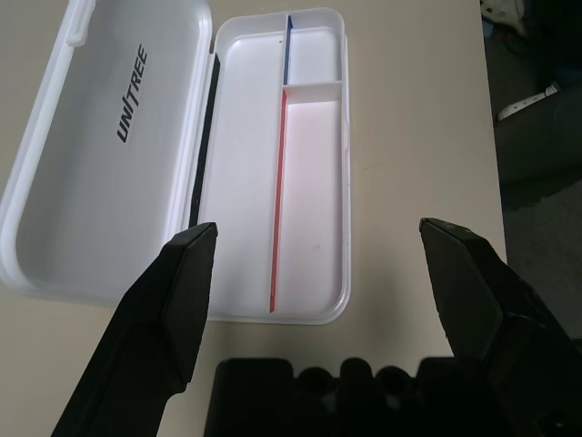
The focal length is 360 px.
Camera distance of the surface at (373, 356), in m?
Around 0.162 m.
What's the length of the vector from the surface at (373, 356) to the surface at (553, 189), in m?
About 0.308 m.
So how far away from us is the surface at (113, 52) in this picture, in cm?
About 15.2 cm from the camera.
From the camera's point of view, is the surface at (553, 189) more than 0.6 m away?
no
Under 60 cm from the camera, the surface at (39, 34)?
yes
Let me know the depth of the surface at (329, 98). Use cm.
Roughly 21.5 cm from the viewpoint.
